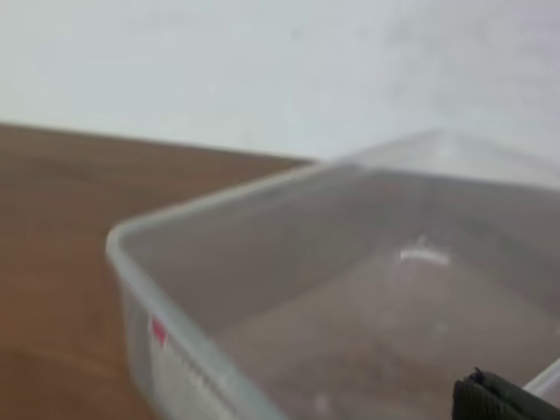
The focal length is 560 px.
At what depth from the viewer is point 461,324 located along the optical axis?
1.376ft

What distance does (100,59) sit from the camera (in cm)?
59.0

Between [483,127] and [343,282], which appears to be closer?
[343,282]

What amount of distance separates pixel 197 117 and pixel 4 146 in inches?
8.65

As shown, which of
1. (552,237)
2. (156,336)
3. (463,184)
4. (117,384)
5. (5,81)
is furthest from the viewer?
(5,81)

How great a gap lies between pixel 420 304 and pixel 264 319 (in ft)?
0.39

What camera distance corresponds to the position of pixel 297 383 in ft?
1.14

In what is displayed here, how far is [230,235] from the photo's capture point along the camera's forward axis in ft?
1.12

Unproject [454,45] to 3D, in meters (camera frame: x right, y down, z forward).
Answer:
(0.165, -0.160, 0.571)

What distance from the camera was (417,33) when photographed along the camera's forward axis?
56.7 cm

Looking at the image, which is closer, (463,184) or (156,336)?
(156,336)

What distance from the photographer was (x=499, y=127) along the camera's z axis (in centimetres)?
61.2

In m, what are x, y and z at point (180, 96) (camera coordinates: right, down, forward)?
(-0.111, -0.126, 0.608)

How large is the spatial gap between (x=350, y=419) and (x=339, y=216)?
0.472 ft

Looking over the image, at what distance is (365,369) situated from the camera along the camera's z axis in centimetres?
36.7

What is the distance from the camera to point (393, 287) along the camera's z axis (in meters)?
0.45

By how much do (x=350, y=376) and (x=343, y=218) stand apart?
0.378 ft

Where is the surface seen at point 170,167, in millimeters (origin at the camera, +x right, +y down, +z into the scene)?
(-118, -46, 584)

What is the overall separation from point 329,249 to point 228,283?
0.10 m

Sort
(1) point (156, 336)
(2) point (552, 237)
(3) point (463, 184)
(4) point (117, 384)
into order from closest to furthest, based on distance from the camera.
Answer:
(1) point (156, 336) → (4) point (117, 384) → (2) point (552, 237) → (3) point (463, 184)

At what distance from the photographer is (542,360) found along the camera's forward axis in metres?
0.40

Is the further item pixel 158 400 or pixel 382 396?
pixel 382 396
